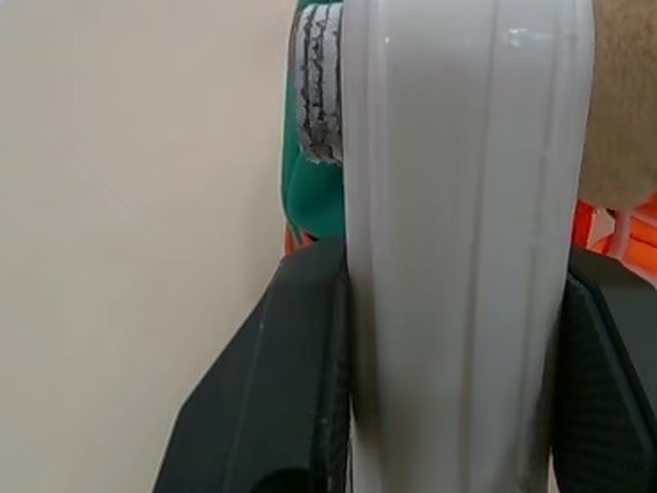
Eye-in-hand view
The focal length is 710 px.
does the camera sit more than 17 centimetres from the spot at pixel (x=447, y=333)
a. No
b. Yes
a.

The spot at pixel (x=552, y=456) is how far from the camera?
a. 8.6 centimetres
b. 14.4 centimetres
a.

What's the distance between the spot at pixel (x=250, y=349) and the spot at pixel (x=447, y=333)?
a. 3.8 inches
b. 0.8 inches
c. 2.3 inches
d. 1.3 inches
b.

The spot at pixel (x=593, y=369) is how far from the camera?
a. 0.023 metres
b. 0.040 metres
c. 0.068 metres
c.

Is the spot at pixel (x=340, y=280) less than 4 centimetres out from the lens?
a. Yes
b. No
b.

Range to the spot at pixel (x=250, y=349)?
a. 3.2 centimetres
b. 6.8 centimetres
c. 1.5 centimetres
b.

